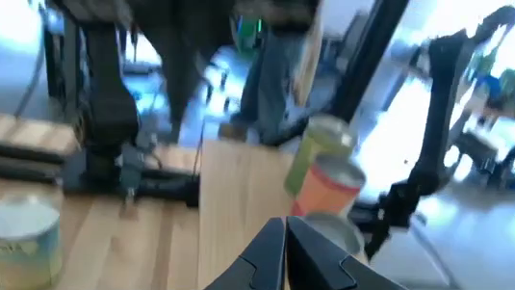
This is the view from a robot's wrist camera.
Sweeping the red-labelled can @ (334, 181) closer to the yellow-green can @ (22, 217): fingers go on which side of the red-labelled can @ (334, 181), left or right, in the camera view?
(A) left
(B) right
B
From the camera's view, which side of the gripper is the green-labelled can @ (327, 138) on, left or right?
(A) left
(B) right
B
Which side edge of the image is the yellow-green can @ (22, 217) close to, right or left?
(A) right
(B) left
B
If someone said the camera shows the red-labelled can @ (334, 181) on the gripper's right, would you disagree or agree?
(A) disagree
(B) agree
B
